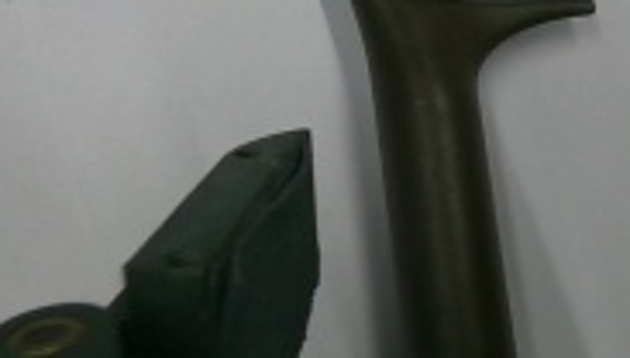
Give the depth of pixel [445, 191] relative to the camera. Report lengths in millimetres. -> It's about 132 millimeters away.
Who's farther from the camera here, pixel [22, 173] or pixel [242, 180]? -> Pixel [22, 173], by depth.
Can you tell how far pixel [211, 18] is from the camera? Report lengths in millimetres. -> The camera is 145 millimeters from pixel [211, 18].
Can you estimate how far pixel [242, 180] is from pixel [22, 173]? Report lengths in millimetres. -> Estimated: 72 millimeters.
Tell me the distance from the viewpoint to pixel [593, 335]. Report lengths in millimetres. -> It's 135 millimeters away.
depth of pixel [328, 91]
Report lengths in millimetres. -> Estimated at 143 millimeters.
